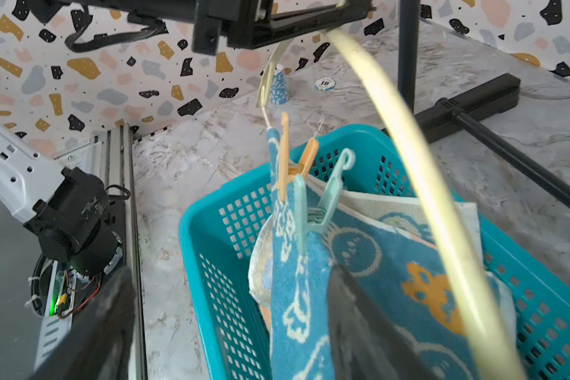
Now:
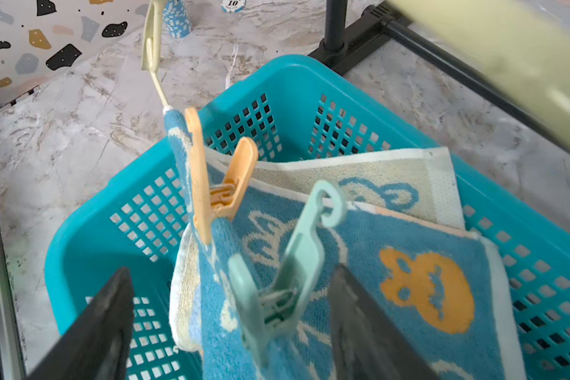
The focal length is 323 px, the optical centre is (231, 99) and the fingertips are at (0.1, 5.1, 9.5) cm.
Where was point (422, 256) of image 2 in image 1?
[441, 276]
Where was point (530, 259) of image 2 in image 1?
[551, 316]
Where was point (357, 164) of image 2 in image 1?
[404, 204]
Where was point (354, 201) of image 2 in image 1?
[396, 227]
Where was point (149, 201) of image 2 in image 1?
[244, 207]
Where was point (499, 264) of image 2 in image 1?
[509, 302]
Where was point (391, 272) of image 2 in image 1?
[412, 278]
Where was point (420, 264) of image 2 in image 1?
[438, 281]
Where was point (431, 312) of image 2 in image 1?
[441, 314]
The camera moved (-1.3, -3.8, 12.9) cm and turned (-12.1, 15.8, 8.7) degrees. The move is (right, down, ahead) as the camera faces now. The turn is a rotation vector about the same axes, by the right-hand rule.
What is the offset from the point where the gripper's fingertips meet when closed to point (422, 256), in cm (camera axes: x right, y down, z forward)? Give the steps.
Same point in image 1: (441, 276)
Lens distortion: small
Corrected for the turn = (441, 276) rotated by (12.1, -15.8, -8.7) degrees = (336, 159)
Shift in y = 159 - 256 = -97 px
Pixels from centre = 159 - 99 = 60 px
Depth = (focal length * move down - pixels from centre * move ahead) / shift = (323 * (-3.8) - 60 * 12.9) / (-97) = (-1227.4 - 774) / (-97) = -2001.4 / (-97) = 20.6 cm
Right of the camera ~ 12.2 cm
Down from the camera ~ 9.4 cm
Offset = (right, down, depth) - fingertips = (12.2, 9.4, 20.6) - (0.1, 5.1, 9.5) = (12.1, 4.3, 11.1) cm
Between the fingers? no
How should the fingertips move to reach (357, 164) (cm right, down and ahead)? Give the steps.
Same point in image 1: (404, 204)
Lens distortion: small
Corrected for the turn = (404, 204) rotated by (12.1, -15.8, -8.7) degrees = (305, 109)
Shift in y = 109 - 164 = -55 px
Pixels from centre = 109 - 99 = 10 px
Depth = (focal length * move down - pixels from centre * move ahead) / shift = (323 * (-3.8) - 10 * 12.9) / (-55) = (-1227.4 - 129) / (-55) = -1356.4 / (-55) = 24.7 cm
Right of the camera ~ 9.7 cm
Down from the camera ~ 4.6 cm
Offset = (right, down, depth) - fingertips = (9.7, 4.6, 24.7) - (0.1, 5.1, 9.5) = (9.6, -0.5, 15.2) cm
Between the fingers? no
